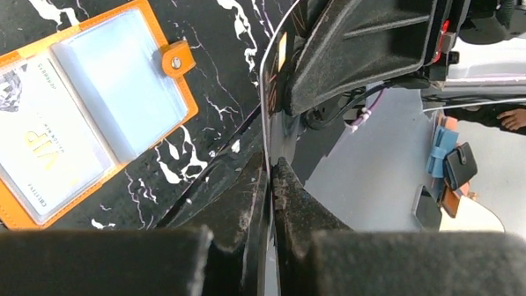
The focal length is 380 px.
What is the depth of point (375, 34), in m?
0.169
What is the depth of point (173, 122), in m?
0.308
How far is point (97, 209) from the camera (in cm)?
26.9
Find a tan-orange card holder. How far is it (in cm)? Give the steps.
Position in the image: (41, 121)
Edge pixels: (26, 46), (120, 170)
Span in the image = √((120 − 26)² + (170 − 46)²) = 156 px
Real span ≈ 10.2 cm
Depth = focal length × real span / span in the image = 380 × 10.2 / 156 = 24.8 cm
